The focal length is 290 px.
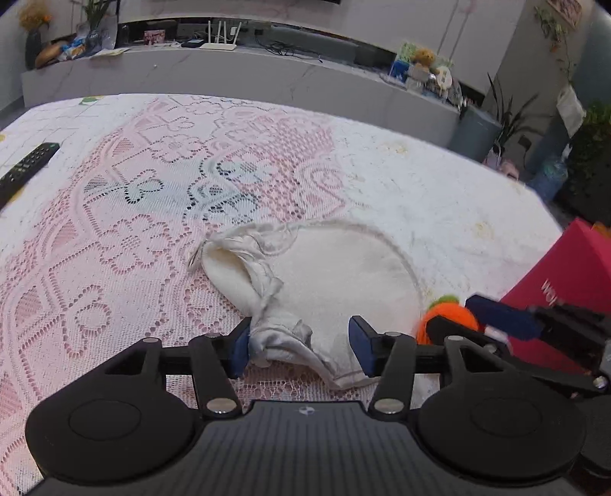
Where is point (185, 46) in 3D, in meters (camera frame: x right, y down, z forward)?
(-0.658, -1.142, 1.142)

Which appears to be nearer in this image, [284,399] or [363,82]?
[284,399]

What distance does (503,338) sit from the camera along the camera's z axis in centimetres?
19.8

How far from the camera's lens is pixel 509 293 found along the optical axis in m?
0.215

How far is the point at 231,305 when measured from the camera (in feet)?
0.545

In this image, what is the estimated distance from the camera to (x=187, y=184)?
0.231 meters

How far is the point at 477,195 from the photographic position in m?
0.373

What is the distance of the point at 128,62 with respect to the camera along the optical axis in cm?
109.5

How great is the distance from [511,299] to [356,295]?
0.514 feet

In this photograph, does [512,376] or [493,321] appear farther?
[493,321]

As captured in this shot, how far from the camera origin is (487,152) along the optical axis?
133.3 cm

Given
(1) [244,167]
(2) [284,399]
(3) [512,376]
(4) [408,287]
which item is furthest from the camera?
(1) [244,167]

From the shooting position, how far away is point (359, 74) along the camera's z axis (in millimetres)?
1261

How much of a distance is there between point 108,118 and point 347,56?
5.174 ft

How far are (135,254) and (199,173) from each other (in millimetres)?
106

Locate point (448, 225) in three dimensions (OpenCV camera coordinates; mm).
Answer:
(160, -33, 290)

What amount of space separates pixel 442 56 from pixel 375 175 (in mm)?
1682

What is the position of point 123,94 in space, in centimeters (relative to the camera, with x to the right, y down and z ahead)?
(-31.1, -27.4, 35.5)

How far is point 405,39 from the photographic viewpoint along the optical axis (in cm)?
124.7

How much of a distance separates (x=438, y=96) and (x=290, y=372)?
1817mm

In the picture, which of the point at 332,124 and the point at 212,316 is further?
the point at 332,124

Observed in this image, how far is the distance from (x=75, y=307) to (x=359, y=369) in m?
0.176

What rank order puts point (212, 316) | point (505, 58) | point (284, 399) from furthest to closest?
1. point (505, 58)
2. point (212, 316)
3. point (284, 399)
